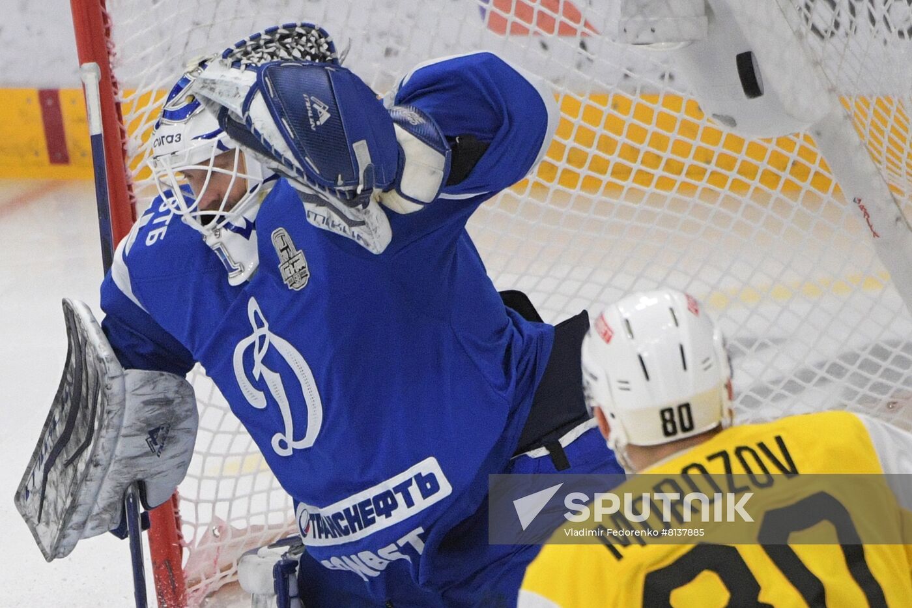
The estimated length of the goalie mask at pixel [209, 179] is 0.3m.
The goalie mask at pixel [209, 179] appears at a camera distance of 2.9m.
